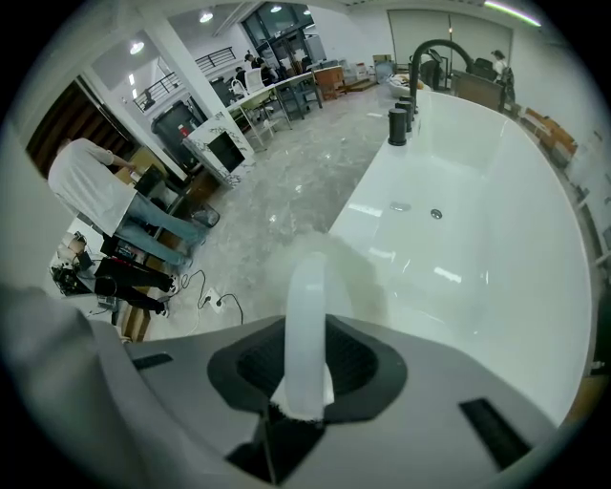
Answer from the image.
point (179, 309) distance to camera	1.04 m
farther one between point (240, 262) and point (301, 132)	point (301, 132)
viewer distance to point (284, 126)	2.21 m
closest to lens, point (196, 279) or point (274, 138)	point (196, 279)
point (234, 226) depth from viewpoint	1.25 m
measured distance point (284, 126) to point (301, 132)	0.75 m
